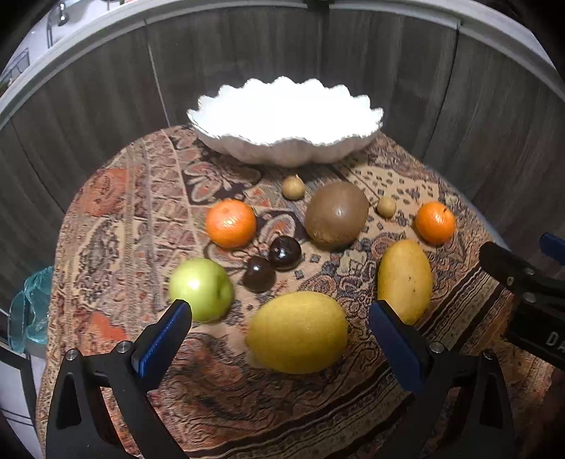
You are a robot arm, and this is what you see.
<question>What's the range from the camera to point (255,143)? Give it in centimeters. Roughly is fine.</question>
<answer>20 centimeters</answer>
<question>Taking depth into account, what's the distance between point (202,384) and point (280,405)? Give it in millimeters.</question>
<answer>59 millimeters</answer>
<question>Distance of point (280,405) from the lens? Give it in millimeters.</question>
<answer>120 millimeters</answer>
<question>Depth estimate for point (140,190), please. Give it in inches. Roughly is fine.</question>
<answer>10 inches</answer>
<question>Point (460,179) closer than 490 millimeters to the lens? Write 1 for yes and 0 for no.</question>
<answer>1</answer>
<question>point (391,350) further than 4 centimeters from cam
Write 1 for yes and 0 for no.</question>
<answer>1</answer>
